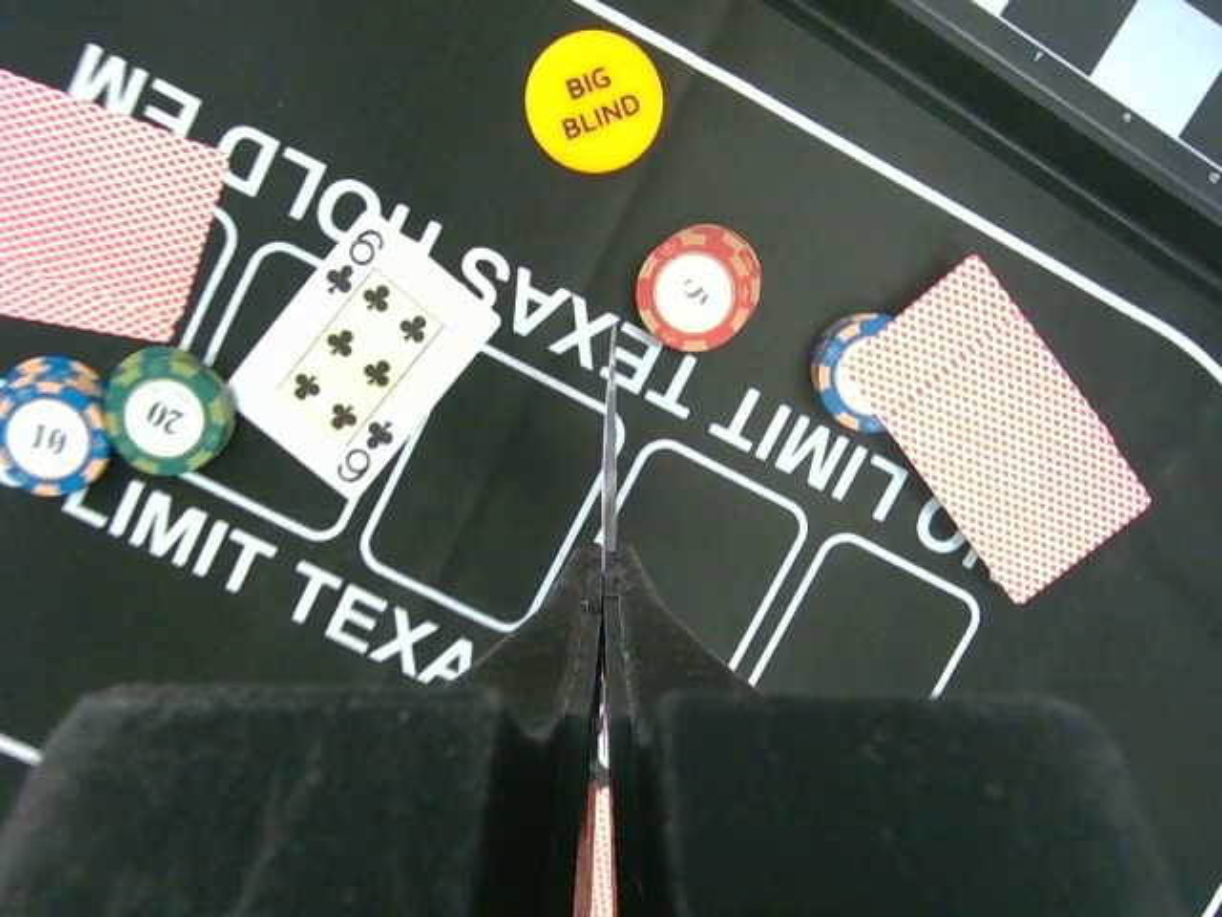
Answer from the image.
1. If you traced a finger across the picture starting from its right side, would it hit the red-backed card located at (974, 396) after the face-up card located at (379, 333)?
no
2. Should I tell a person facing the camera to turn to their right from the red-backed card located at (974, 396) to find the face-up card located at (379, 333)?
yes
